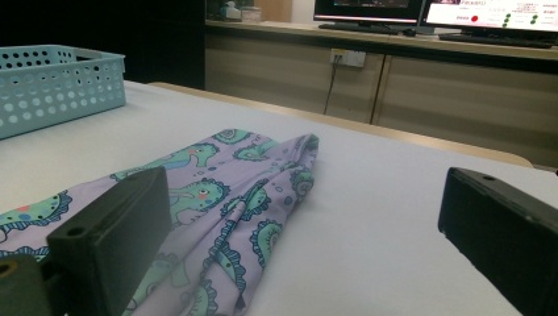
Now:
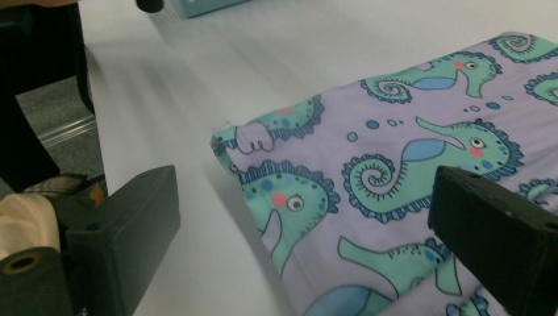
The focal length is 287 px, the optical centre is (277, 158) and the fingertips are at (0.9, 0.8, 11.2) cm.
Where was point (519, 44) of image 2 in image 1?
[228, 134]
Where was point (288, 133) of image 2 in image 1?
[27, 224]
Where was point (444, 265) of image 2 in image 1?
[174, 268]
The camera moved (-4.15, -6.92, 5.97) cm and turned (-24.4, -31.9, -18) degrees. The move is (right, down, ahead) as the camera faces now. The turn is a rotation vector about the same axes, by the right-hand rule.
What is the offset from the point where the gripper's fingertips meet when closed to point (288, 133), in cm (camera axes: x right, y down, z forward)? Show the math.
In image 1: (27, 224)
Lens distortion: small
With the camera's turn undone = (27, 224) rotated by (24.4, 31.9, 18) degrees = (237, 56)
Disparity in y = 56 - 133 = -77 px
Pixels from centre = 56 - 158 = -102 px
Depth = (focal length * move down - pixels from centre * move ahead) / disparity = (287 * (-6.92) - (-102) * 5.97) / (-77) = (-1986.04 - (-608.94)) / (-77) = -1377.1 / (-77) = 17.9 cm
Right of the camera = (x - centre x) * depth / focal length = (288 - 277) * 17.9 / 287 = 0.7 cm
Down from the camera = (y - centre y) * depth / focal length = (133 - 158) * 17.9 / 287 = -1.6 cm
From the fingertips = (right, down, depth) - fingertips = (0.7, -1.6, 17.9) - (0.9, 0.8, 11.2) = (-0.2, -2.4, 6.7) cm
Between the fingers? no
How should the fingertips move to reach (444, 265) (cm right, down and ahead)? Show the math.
In image 1: (174, 268)
Lens distortion: small
With the camera's turn undone = (174, 268) rotated by (24.4, 31.9, 18) degrees = (332, 129)
Disparity in y = 129 - 265 = -136 px
Pixels from centre = 129 - 158 = -29 px
Depth = (focal length * move down - pixels from centre * move ahead) / disparity = (287 * (-6.92) - (-29) * 5.97) / (-136) = (-1986.04 - (-173.13)) / (-136) = -1812.91 / (-136) = 13.3 cm
Right of the camera = (x - centre x) * depth / focal length = (444 - 277) * 13.3 / 287 = 7.7 cm
Down from the camera = (y - centre y) * depth / focal length = (265 - 158) * 13.3 / 287 = 5.0 cm
From the fingertips = (right, down, depth) - fingertips = (7.7, 5.0, 13.3) - (0.9, 0.8, 11.2) = (6.8, 4.2, 2.1) cm
Between the fingers? no
